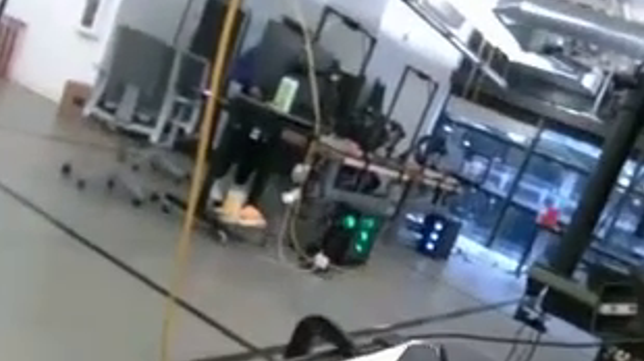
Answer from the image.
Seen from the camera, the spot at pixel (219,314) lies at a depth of 3.351 m.
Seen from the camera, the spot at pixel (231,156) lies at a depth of 5.211 m.
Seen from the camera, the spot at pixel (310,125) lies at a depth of 5.087 m.
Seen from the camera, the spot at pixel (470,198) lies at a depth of 5.502 m.
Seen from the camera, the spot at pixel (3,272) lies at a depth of 2.889 m.
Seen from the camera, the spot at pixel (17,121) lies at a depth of 5.530 m.
